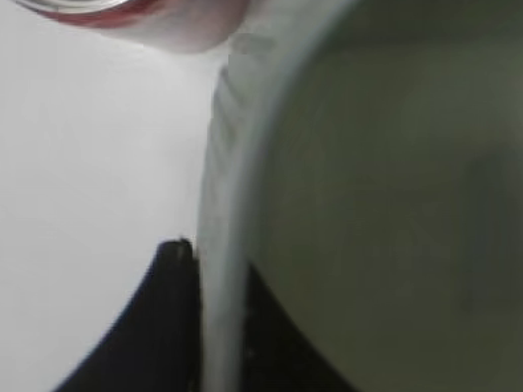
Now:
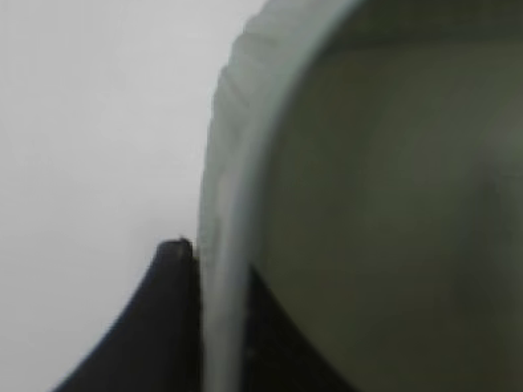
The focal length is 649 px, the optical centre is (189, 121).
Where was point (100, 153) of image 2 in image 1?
[98, 304]
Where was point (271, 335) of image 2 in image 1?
on the gripper
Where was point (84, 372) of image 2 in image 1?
on the gripper
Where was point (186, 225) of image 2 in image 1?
hidden
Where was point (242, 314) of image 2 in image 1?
on the gripper
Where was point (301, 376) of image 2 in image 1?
on the gripper
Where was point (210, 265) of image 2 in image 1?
on the gripper
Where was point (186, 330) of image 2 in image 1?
on the gripper
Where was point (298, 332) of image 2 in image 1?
on the gripper
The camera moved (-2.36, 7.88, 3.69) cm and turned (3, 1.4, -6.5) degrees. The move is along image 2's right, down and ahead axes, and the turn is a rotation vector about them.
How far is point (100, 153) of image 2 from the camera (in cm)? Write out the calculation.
In image 1: (98, 304)
Lens distortion: small
With the camera's turn undone = (98, 304) rotated by (-3, -1.4, 6.5) degrees = (58, 329)
Disparity in y = 329 - 153 = 176 px
Pixels from centre = 329 - 121 = 208 px
Depth = (focal length * move down - pixels from centre * move ahead) / disparity = (649 * 7.88 - 208 * 3.69) / 176 = (5114.12 - 767.52) / 176 = 4346.6 / 176 = 24.7 cm
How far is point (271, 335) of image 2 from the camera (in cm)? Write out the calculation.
In image 1: it moves with the camera, so can't triangulate
Depth by eye ~ 8.6 cm
